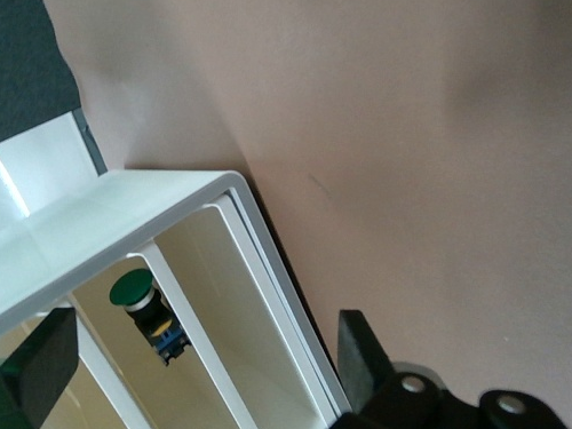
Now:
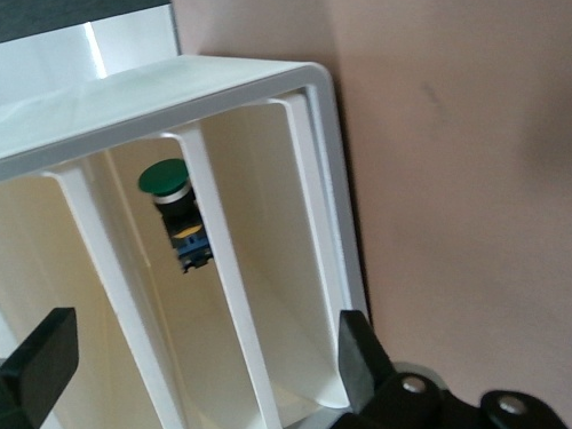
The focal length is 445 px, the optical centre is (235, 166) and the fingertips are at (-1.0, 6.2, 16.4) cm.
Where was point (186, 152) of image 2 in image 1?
[149, 263]
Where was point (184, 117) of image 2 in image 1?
[144, 237]
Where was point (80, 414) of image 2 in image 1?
out of view
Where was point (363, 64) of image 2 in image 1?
[265, 165]
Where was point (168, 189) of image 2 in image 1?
[137, 297]
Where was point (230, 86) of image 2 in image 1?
[174, 204]
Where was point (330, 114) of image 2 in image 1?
[252, 206]
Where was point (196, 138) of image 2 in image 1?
[155, 251]
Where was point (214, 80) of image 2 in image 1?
[158, 201]
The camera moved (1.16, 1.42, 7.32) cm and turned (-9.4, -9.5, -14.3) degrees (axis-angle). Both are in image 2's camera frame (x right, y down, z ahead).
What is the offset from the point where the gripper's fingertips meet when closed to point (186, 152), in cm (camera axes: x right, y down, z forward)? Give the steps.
Match in image 1: (149, 263)
Lens distortion: small
Corrected for the turn = (149, 263) rotated by (9.4, 9.5, 14.3) degrees = (213, 174)
Shift in x = 213 - 186 = 27 px
Pixels from centre = 213 - 235 = -22 px
Depth = (focal length · move right - pixels from centre · move ahead) / shift = (445 · 1.16 - (-22) · 7.32) / 27 = (516.2 - (-161.04)) / 27 = 677.24 / 27 = 25.1 cm
Right of the camera = (x - centre x) · depth / focal length = (186 - 235) · 25.1 / 445 = -2.8 cm
Down from the camera = (y - centre y) · depth / focal length = (152 - 166) · 25.1 / 445 = -0.8 cm
Offset = (right, down, depth) - fingertips = (-2.8, -0.8, 25.1) - (-1.0, 6.2, 16.4) = (-1.8, -7.0, 8.7) cm
Between the fingers? no
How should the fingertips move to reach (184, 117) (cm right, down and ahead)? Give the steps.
Match in image 1: (144, 237)
Lens distortion: small
Corrected for the turn = (144, 237) rotated by (9.4, 9.5, 14.3) degrees = (214, 148)
Shift in y = 148 - 117 = 31 px
Pixels from centre = 148 - 166 = -18 px
Depth = (focal length · move down - pixels from centre · move ahead) / shift = (445 · 1.42 - (-18) · 7.32) / 31 = (631.9 - (-131.76)) / 31 = 763.66 / 31 = 24.6 cm
Right of the camera = (x - centre x) · depth / focal length = (184 - 235) · 24.6 / 445 = -2.8 cm
Down from the camera = (y - centre y) · depth / focal length = (117 - 166) · 24.6 / 445 = -2.7 cm
Offset = (right, down, depth) - fingertips = (-2.8, -2.7, 24.6) - (-1.0, 6.2, 16.4) = (-1.8, -8.9, 8.2) cm
Between the fingers? no
